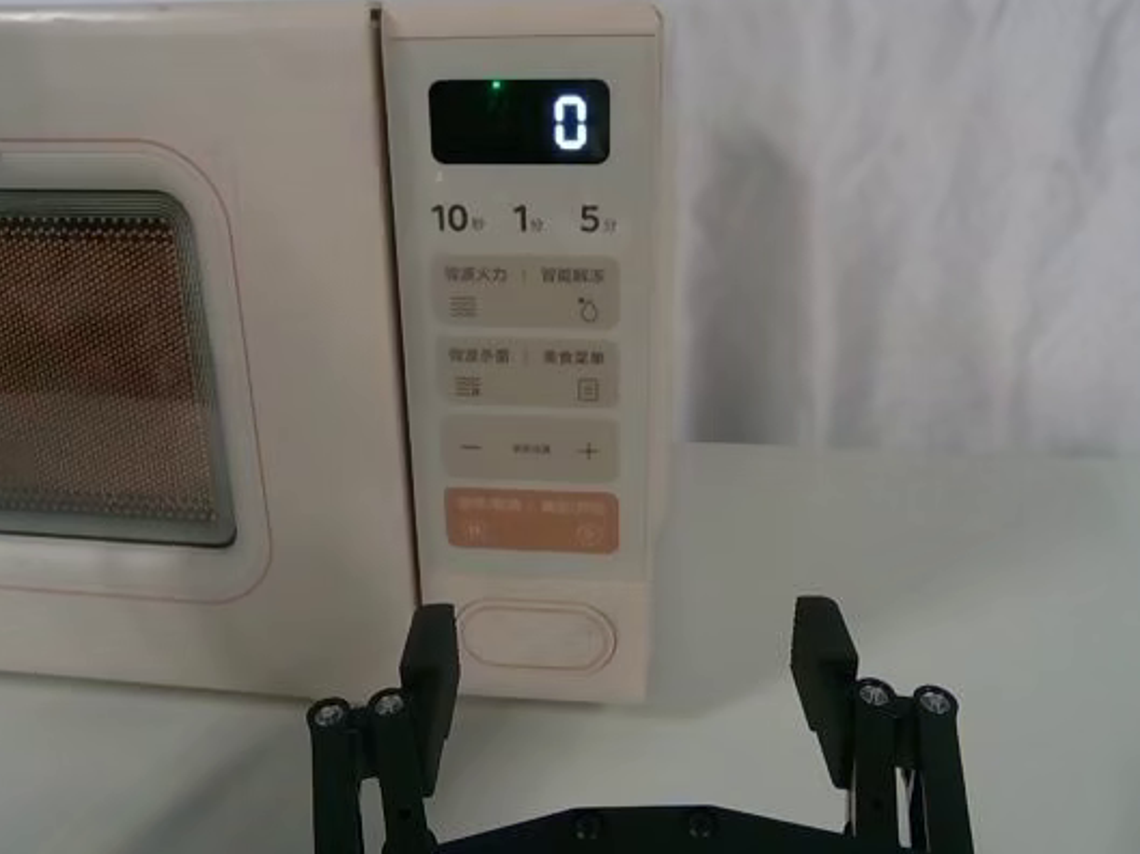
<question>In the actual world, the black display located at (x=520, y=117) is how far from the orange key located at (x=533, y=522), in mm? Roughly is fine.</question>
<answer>133</answer>
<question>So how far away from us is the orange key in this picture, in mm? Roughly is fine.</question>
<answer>288</answer>
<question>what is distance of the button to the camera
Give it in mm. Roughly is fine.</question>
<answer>303</answer>
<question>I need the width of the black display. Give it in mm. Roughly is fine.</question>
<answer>24</answer>
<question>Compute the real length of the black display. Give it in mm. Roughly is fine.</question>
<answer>52</answer>
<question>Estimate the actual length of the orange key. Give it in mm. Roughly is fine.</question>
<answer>59</answer>
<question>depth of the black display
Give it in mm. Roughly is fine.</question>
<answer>246</answer>
